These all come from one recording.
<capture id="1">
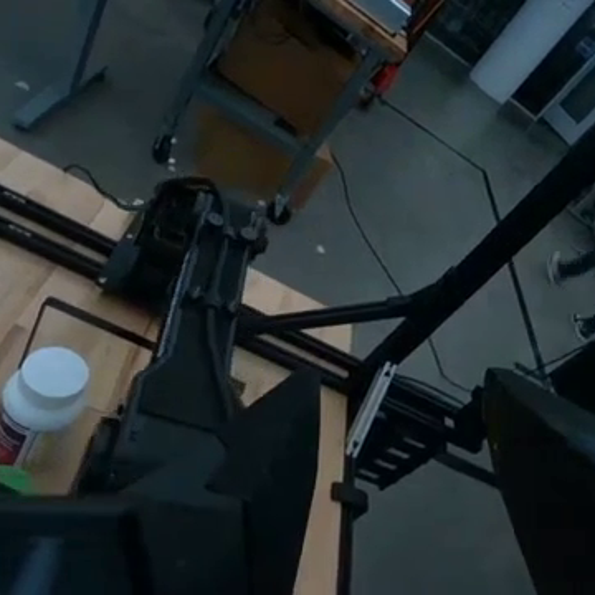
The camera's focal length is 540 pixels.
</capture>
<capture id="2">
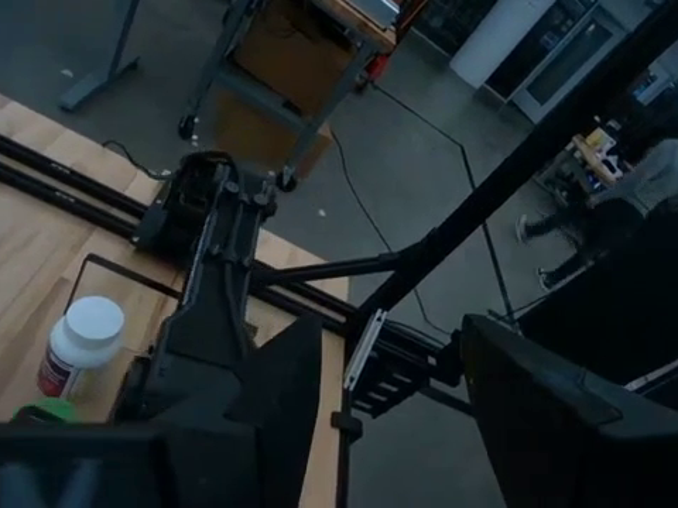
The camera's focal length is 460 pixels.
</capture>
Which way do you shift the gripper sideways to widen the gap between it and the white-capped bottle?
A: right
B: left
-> A
